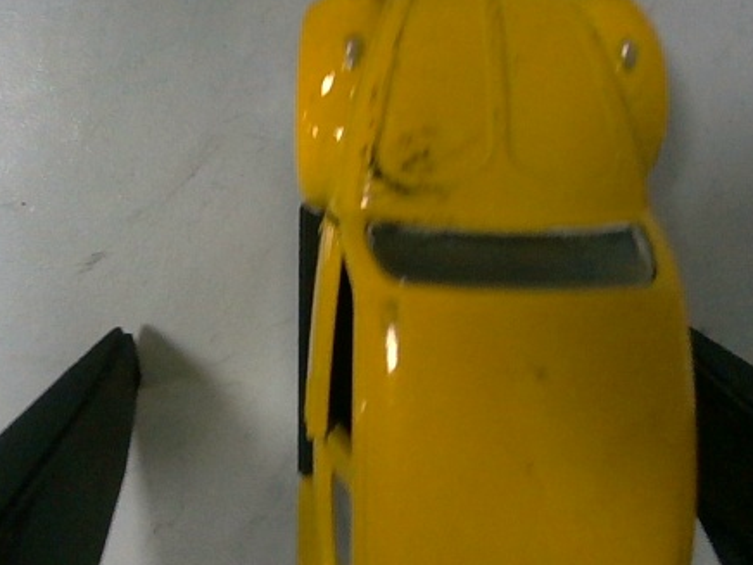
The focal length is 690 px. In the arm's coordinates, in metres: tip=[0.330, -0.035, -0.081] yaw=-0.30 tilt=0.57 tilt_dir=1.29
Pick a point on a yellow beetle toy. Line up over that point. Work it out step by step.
Yellow beetle toy: pixel (498, 284)
Spot straight below the gripper: (353, 340)
Gap right in the picture ≈ 0.012 m
Gap up in the picture ≈ 0.011 m
Picture right, in the arm's axes = (cos(yaw), sin(yaw)) = (cos(-0.30), sin(-0.30)) = (0.955, -0.296)
Picture up, in the arm's axes = (-sin(yaw), cos(yaw)) = (0.296, 0.955)
Move = gap right × picture right + gap up × picture up = 0.012 × (0.955, -0.296) + 0.011 × (0.296, 0.955) = (0.015, 0.007) m
New position = tip + move = (0.330, -0.035) + (0.015, 0.007) = (0.345, -0.028) m
Distance to move = √(0.015² + 0.007²) = 0.017 m
Lined up already (within 0.02 m)? 0.017 < 0.02, so yes
